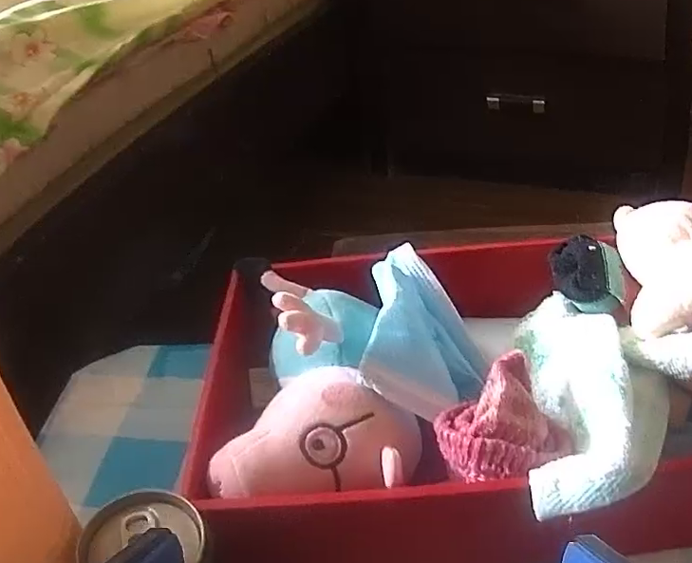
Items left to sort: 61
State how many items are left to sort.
61 items
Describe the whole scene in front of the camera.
A red open box holds a pink plush toy with drawn-on round glasses, along with knitted items and fabric in light blue, pink and pale green. A drink can stands in front of the box, and dark furniture and a floral fabric are in the background. Bright light falls on the right side of the box.
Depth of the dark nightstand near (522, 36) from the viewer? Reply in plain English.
Its depth is about 98.6 cm.
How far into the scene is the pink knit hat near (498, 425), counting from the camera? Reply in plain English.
Approximately 28.9 cm.
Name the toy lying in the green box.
The box is red, not green, and the toy lying in it is a pink plush pig-like character with glasses.
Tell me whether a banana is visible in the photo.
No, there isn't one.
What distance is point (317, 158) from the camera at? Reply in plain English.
I'd say 125.2 cm.
